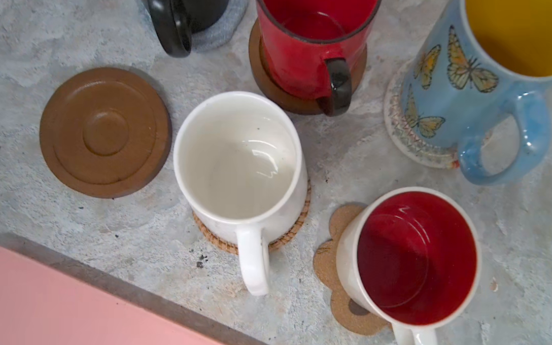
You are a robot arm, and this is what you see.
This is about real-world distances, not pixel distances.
Question: What's the straight distance from the spot at pixel (461, 338) over to the spot at pixel (205, 138)?
Answer: 0.265 m

Question: If I'm looking through this camera, how far away is the spot at pixel (160, 153)?
Answer: 0.312 m

Question: Find the depth of the spot at pixel (228, 99).
Answer: 0.234 m

